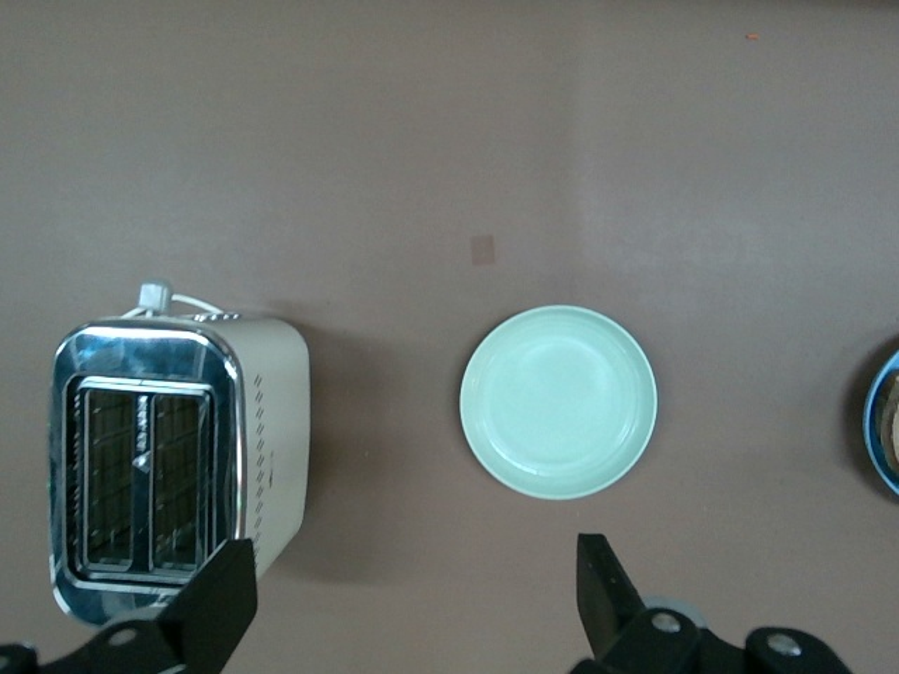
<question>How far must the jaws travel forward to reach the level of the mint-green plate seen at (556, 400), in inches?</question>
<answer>Around 15.8 inches forward.</answer>
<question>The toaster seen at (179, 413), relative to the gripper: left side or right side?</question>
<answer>Easy: left.</answer>
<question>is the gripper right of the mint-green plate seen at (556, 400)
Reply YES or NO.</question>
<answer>NO</answer>
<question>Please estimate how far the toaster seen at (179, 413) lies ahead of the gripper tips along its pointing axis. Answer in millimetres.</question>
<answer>Around 261 millimetres forward.</answer>
